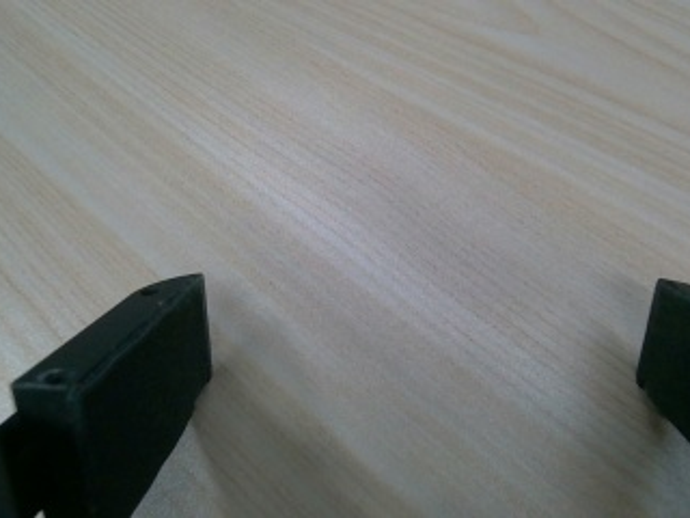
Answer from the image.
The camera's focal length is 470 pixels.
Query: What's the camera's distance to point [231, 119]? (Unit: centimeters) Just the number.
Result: 13.4
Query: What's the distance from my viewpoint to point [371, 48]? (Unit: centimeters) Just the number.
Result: 14.5
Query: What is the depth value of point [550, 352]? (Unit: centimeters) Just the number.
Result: 9.8
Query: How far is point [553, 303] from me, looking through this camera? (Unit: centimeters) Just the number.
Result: 10.3
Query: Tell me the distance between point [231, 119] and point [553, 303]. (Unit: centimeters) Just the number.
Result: 9.8
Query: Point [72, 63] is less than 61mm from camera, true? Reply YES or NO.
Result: NO
